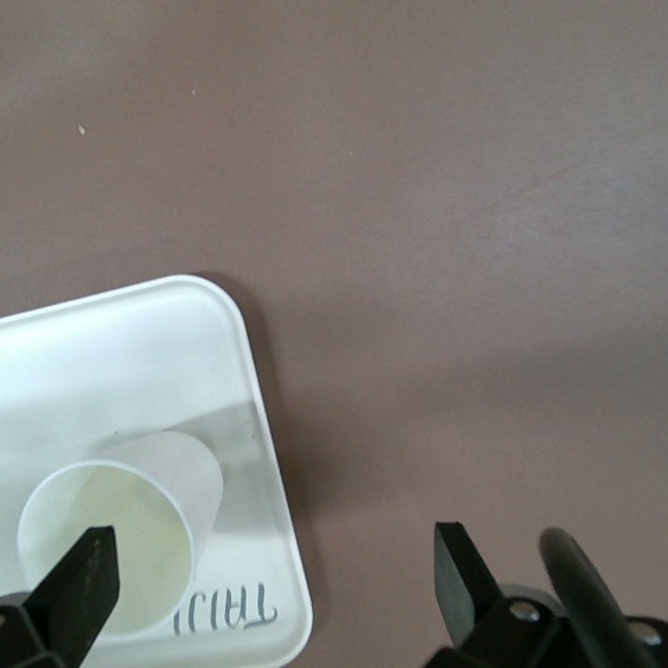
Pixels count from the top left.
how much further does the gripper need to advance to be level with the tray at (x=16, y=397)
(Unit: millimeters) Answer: 142 millimeters.
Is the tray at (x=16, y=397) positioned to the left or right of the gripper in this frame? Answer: Left.
